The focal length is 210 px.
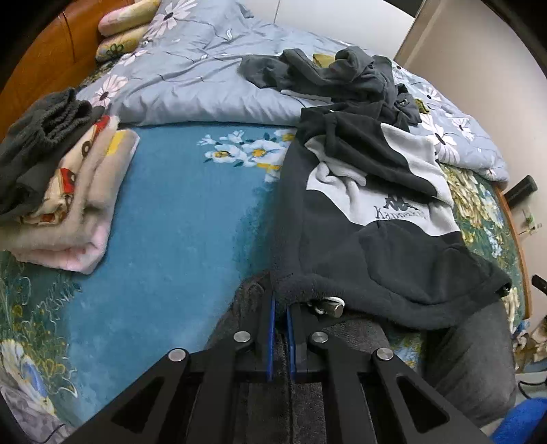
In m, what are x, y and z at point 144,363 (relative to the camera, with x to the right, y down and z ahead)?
(-0.165, 0.155, 0.191)

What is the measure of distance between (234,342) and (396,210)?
368mm

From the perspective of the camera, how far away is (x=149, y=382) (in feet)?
0.160

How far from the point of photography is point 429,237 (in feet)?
1.032

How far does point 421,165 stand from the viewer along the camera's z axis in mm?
344

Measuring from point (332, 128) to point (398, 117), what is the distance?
0.235 metres

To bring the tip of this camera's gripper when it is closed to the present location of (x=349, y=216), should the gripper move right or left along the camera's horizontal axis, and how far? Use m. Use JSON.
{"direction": "right", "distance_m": 0.115}

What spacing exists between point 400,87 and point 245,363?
2.206 feet

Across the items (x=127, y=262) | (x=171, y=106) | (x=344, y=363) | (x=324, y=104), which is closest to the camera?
(x=344, y=363)

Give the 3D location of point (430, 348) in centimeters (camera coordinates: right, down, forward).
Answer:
(25.0, 17.6, 23.9)

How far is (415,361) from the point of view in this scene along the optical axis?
235 millimetres

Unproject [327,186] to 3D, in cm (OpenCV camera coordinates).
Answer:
(8.2, -8.5, 32.5)

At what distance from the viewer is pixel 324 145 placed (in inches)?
12.23

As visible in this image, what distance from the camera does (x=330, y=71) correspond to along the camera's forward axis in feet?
1.012

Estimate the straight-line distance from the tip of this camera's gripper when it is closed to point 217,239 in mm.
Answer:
171

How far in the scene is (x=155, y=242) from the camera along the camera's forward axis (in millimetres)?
258

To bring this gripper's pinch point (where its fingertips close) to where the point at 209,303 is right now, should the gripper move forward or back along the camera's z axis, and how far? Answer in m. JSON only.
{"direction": "forward", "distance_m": 0.111}

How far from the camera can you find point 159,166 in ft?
1.005

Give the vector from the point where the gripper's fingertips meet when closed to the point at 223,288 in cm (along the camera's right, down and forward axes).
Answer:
(-6.6, 2.6, 12.2)

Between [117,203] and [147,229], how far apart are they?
85 millimetres

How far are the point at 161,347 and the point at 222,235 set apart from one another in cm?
17.1

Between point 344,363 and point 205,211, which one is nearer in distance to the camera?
point 344,363

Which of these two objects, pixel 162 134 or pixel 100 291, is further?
pixel 162 134

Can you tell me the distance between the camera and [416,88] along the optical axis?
67.8cm

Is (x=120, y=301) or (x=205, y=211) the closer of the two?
(x=120, y=301)

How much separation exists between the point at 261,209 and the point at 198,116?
0.775 ft

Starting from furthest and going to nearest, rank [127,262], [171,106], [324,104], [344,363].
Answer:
[324,104] > [171,106] > [127,262] > [344,363]
